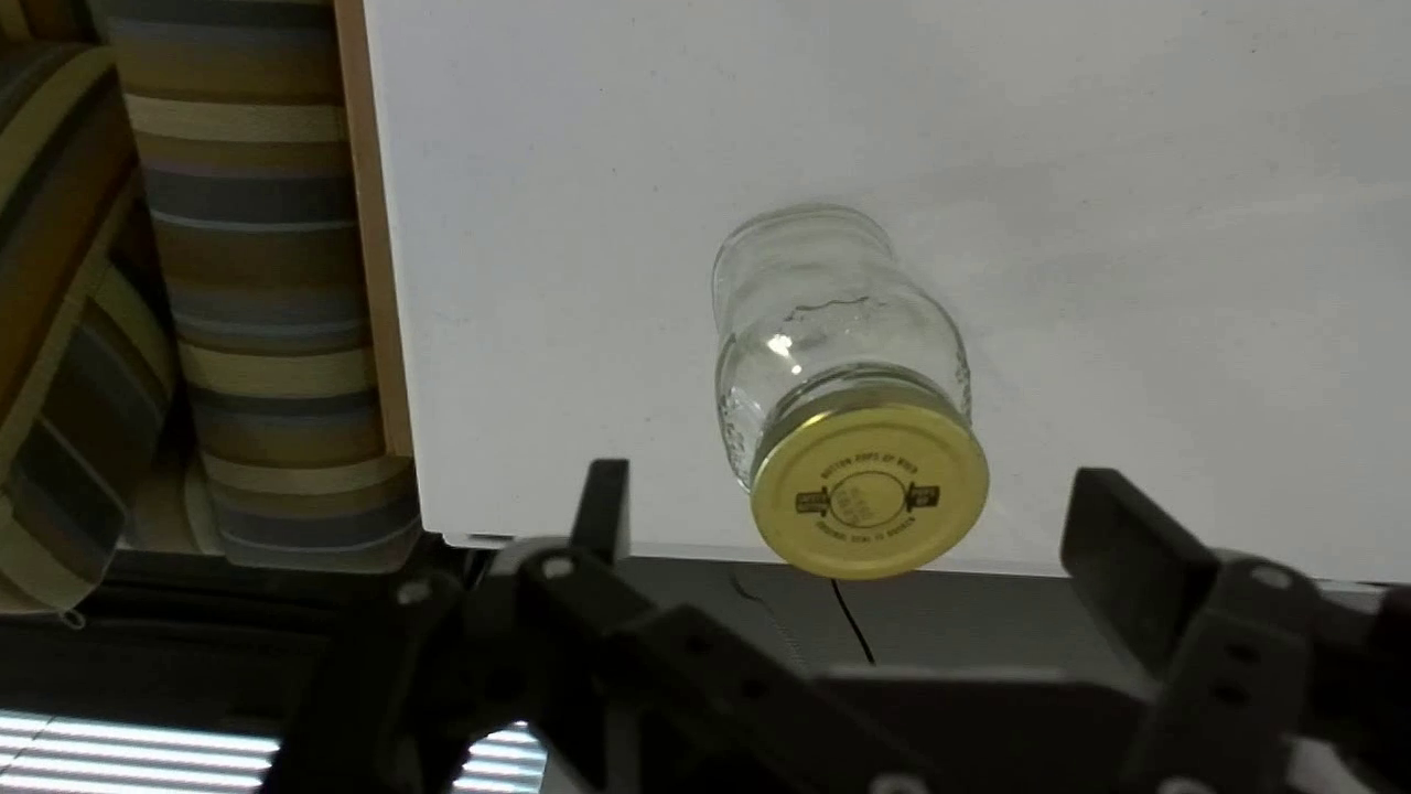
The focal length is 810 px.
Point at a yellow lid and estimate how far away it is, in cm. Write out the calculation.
Position in the image: (869, 492)
Edge pixels: (753, 482), (988, 482)
Size in pixels = 988 − 753 = 235 px
Physical size ≈ 6.5 cm
Depth = focal length × physical size / size in pixels = 810 × 6.5 / 235 = 22.4 cm
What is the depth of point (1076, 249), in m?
0.373
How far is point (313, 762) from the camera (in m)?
0.080
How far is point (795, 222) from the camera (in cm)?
34.9
